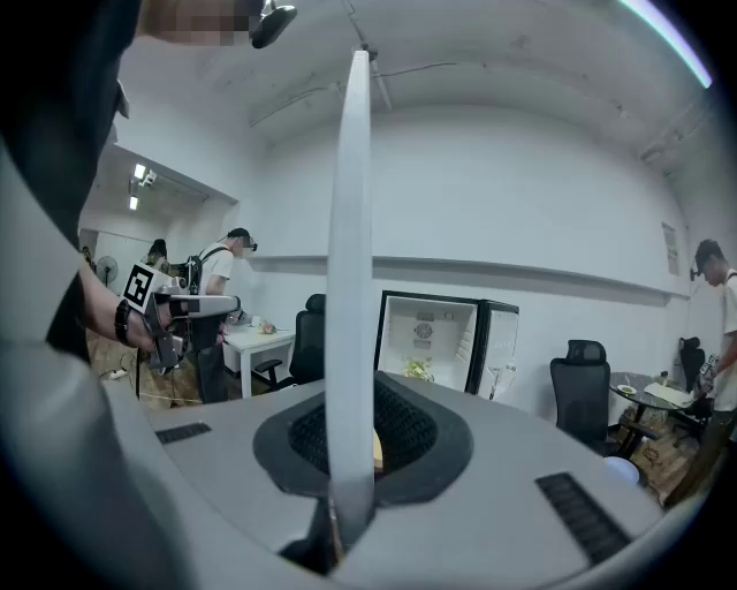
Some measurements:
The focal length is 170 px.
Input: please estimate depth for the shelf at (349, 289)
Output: 7.2 cm.
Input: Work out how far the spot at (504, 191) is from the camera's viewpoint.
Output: 92.7 cm.
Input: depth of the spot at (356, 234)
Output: 7.5 cm.
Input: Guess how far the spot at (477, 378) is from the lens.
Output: 54.2 cm.
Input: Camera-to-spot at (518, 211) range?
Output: 89.7 cm.
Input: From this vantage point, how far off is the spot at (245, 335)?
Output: 112.7 cm.
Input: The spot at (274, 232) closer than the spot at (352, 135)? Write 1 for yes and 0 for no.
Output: 0
